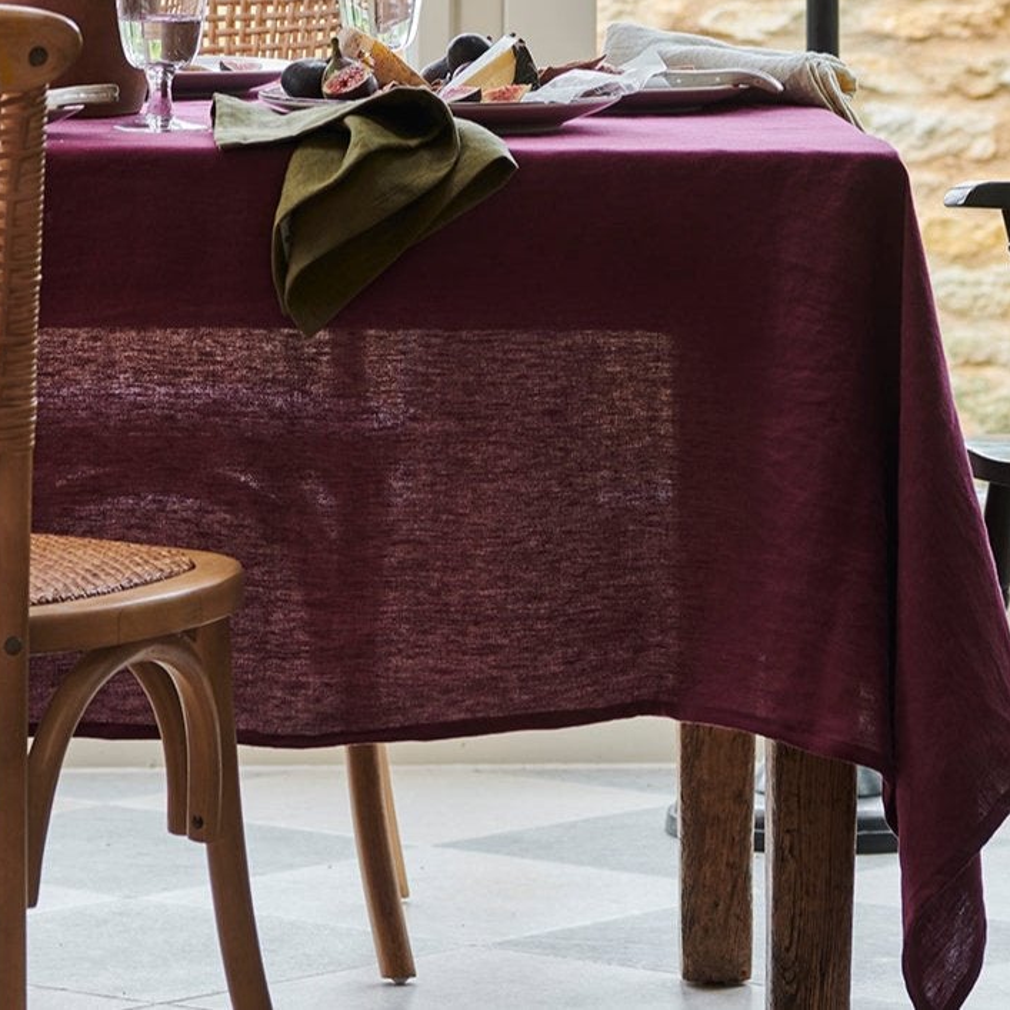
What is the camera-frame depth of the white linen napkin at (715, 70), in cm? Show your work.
Edge pixels: (601, 60), (856, 87)
Physical span parallel to the image plane ≈ 22.9 cm
Span in the image = √((856 - 601)² + (87 - 60)²) = 256 px
Focal length ≈ 5760 px
Depth = focal length × physical span / span in the image = 5760 × 22.9 / 256 = 515.2 cm
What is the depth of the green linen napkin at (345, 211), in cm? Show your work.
Edge pixels: (281, 309), (497, 136)
Physical span parallel to the image plane ≈ 19.9 cm
Span in the image = √((497 - 281)² + (309 - 136)²) = 277 px
Depth = focal length × physical span / span in the image = 5760 × 19.9 / 277 = 413.8 cm
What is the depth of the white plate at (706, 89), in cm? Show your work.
Edge pixels: (612, 105), (786, 102)
Physical span parallel to the image plane ≈ 14.7 cm
Span in the image = √((786 - 612)² + (105 - 102)²) = 174 px
Depth = focal length × physical span / span in the image = 5760 × 14.7 / 174 = 486.6 cm
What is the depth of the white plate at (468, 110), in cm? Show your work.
Edge pixels: (257, 99), (598, 110)
Physical span parallel to the image plane ≈ 26.4 cm
Span in the image = √((598 - 257)² + (110 - 99)²) = 341 px
Depth = focal length × physical span / span in the image = 5760 × 26.4 / 341 = 445.9 cm
